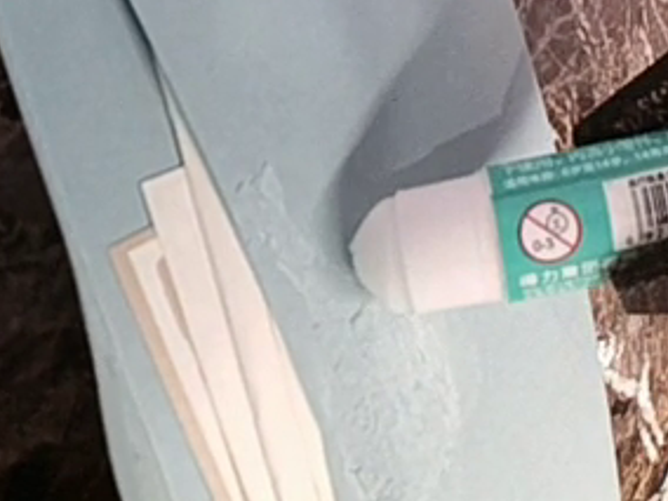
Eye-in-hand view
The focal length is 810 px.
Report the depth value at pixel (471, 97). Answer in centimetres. About 16.1 cm from the camera.
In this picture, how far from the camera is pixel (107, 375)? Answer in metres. That's 0.116 m.
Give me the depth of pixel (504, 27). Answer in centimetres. About 16.9 cm from the camera.
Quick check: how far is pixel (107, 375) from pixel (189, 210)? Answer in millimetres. Around 28 mm, point to point.
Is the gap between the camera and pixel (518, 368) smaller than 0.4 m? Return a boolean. True
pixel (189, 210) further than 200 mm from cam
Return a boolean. False
